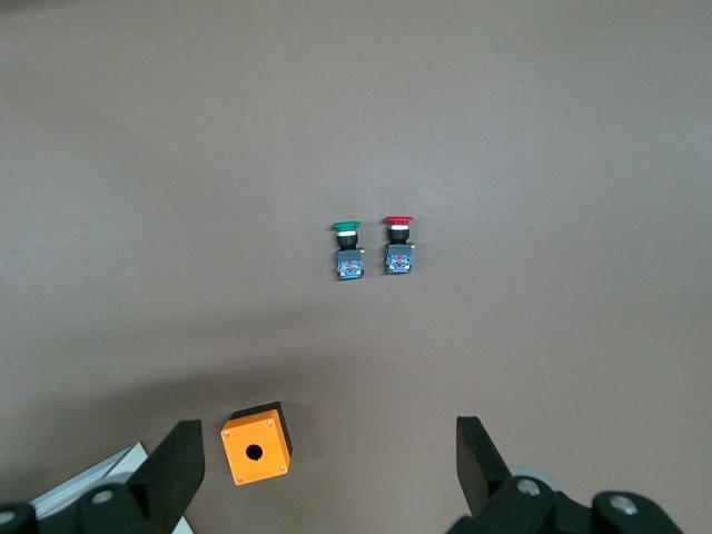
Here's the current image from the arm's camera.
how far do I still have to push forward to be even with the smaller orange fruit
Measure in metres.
Smaller orange fruit not found
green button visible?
Yes
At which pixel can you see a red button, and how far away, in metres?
(398, 246), 0.587 metres
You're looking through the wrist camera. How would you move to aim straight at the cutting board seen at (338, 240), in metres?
No cutting board visible
